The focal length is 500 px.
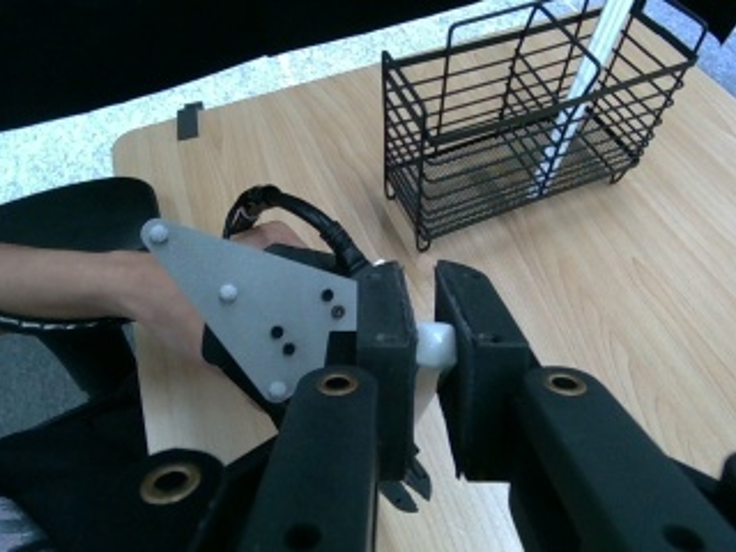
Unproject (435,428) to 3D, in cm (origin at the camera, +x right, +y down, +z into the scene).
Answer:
(4.5, 10.2, 33.3)

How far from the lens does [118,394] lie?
0.47m

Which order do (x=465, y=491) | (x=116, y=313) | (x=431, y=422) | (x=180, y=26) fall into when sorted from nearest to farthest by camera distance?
1. (x=116, y=313)
2. (x=465, y=491)
3. (x=431, y=422)
4. (x=180, y=26)

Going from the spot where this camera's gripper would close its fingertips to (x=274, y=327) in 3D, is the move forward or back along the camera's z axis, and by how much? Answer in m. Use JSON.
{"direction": "forward", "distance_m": 0.062}

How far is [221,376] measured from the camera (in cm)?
36.2

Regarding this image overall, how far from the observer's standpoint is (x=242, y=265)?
167 millimetres

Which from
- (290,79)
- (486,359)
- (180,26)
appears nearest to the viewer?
(486,359)

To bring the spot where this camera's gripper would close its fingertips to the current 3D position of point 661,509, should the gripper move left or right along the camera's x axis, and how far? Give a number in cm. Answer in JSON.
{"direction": "right", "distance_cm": 1.9}

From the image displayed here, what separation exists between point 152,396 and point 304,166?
24.1 centimetres

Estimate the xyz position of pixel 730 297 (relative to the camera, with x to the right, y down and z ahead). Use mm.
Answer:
(275, 17, 374)

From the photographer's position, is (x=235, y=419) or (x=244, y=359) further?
(x=235, y=419)

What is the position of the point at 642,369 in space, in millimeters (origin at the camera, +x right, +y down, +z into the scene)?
(193, 66, 347)

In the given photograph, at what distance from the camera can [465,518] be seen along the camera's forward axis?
11.89 inches

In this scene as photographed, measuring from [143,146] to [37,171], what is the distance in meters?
1.20

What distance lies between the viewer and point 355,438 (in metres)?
0.06

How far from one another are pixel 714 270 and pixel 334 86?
397 millimetres

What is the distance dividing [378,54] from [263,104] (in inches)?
46.46

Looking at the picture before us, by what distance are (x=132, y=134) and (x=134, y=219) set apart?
0.15 metres

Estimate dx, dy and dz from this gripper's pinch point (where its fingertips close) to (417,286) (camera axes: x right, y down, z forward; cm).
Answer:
(2.9, 0.0, 28.2)

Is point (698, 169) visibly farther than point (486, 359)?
Yes

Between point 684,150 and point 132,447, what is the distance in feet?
1.87

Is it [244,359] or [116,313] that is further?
[116,313]

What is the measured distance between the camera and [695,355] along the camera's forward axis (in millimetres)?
350

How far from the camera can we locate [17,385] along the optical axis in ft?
3.59

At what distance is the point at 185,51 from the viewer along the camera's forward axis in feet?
4.31

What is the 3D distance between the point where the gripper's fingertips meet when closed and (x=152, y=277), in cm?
20.2

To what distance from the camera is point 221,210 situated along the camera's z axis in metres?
0.45
